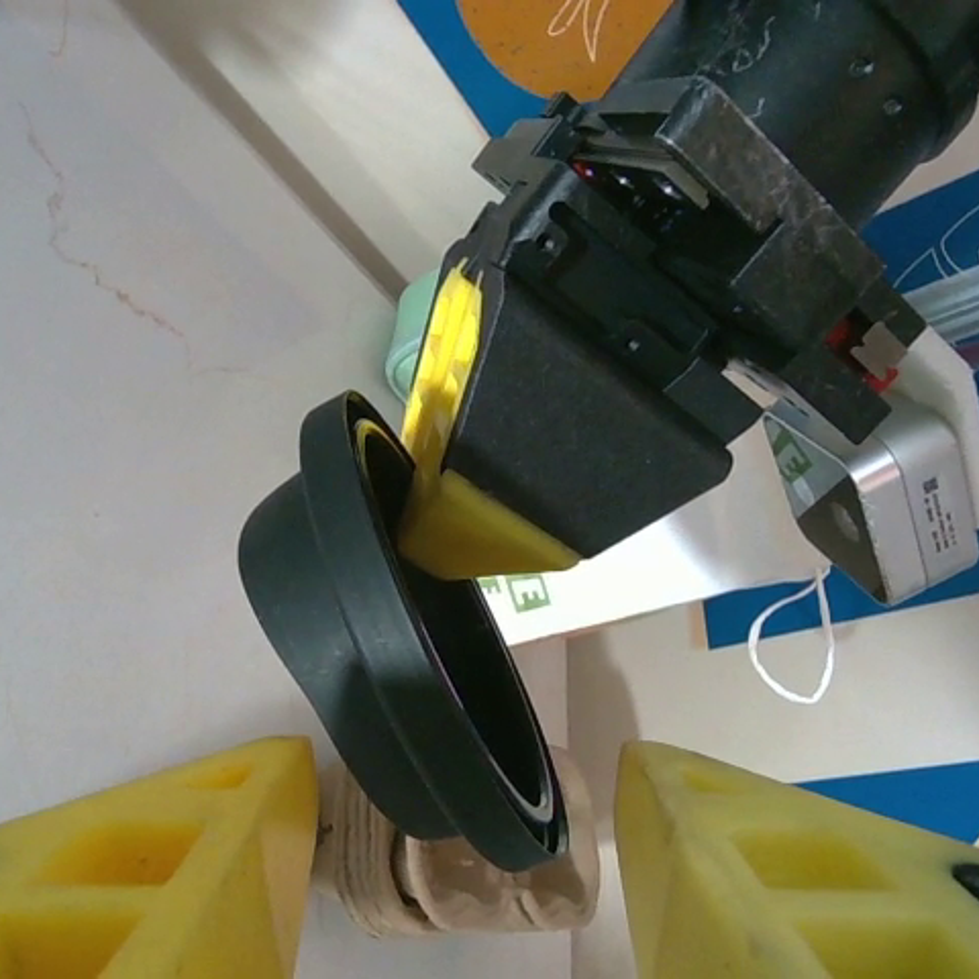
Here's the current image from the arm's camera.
1. What is the forward (approach-axis) distance from the jaw tips to the lid at (362,633)?
20 mm
2. how far should the hand go to the side and up or down to be in front of the lid at (362,633)
15 mm left, 6 mm up
